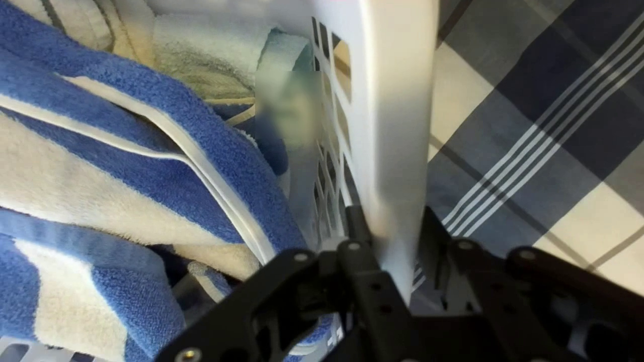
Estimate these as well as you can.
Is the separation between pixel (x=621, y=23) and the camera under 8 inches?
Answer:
No
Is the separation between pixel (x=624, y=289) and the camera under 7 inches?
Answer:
Yes
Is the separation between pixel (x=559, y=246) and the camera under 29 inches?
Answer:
Yes
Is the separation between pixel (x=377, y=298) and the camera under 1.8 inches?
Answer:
No
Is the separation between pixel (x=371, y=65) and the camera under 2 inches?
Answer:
No
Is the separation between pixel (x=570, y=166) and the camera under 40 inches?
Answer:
Yes
